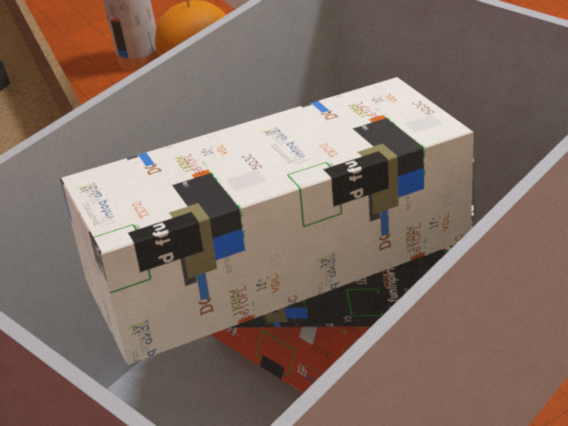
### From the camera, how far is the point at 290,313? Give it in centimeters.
about 61.3 centimetres

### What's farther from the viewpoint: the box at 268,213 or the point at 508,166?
the point at 508,166

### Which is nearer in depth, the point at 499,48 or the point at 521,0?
the point at 499,48

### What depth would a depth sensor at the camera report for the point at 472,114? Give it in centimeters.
about 69.6 centimetres

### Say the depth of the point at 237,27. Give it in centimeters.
about 65.8 centimetres

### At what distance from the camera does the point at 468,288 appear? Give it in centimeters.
about 47.5 centimetres

